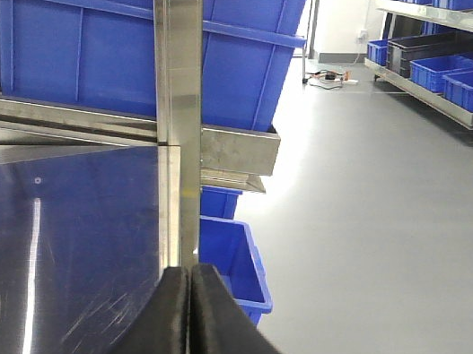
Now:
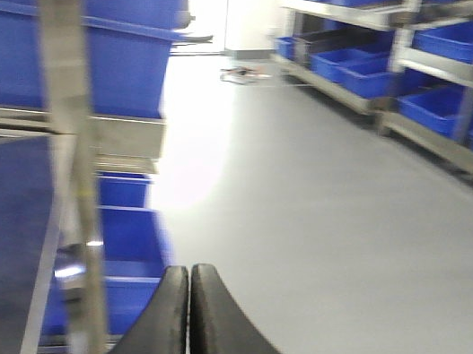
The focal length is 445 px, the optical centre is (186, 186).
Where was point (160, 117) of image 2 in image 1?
[273, 132]
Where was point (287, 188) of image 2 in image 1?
[378, 206]
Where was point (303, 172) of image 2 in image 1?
[397, 189]
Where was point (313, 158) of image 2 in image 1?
[408, 174]
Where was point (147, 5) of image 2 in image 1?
[271, 7]
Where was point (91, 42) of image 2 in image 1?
[206, 48]
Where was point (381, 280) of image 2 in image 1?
out of view
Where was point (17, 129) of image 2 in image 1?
[125, 137]
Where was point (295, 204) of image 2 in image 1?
[388, 225]
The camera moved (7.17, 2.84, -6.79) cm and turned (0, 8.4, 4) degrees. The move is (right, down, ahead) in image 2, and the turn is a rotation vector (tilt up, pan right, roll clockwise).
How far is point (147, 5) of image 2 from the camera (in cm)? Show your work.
Match in image 1: (271, 7)
Lens distortion: small
Without the rotation = (271, 7) rotated by (0, -8.4, -4) degrees = (192, 7)
Shift in x = 192 - 147 = 45 px
Pixels from centre = 192 - 186 = 6 px
Depth = (focal length * move right - pixels from centre * move ahead) / shift = (445 * 7.17 - 6 * (-6.79)) / 45 = (3190.65 - (-40.74)) / 45 = 3231.39 / 45 = 71.8 cm
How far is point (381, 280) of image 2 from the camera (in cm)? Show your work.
Match in image 1: out of view, so can't triangulate
Estimated depth ~ 159.4 cm
